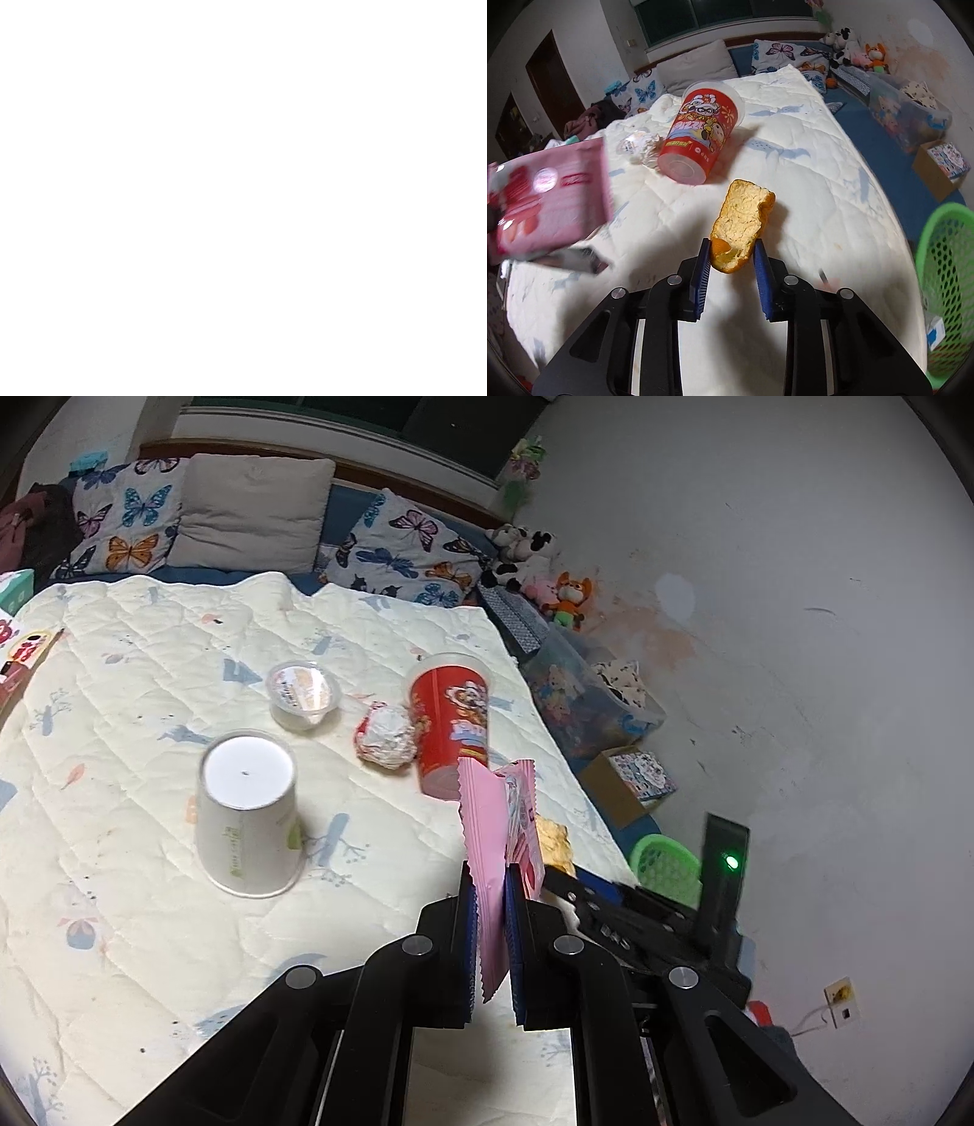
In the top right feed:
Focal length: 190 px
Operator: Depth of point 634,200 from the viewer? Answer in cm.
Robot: Around 21.9 cm
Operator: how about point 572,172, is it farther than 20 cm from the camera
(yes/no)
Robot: No
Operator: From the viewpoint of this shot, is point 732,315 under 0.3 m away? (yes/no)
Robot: Yes
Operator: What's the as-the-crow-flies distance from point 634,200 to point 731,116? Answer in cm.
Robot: Around 16.1 cm
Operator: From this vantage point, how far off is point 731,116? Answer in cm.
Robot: Around 21.3 cm
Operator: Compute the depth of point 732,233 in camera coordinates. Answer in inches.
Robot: Around 4.8 in
